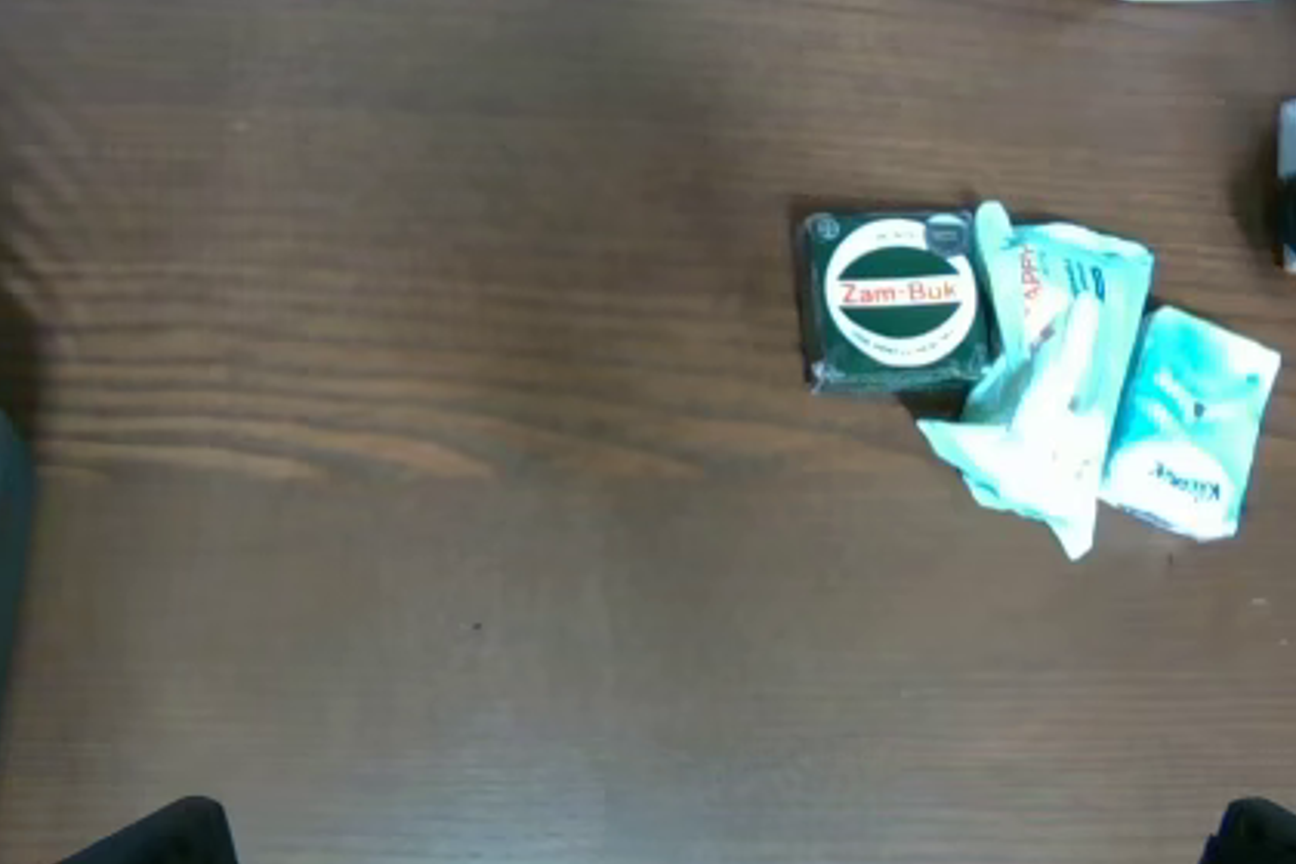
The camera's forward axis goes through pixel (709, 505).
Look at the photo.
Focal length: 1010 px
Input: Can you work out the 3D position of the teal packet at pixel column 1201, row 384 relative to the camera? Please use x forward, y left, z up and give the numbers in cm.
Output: 36.3, -17.8, 4.5
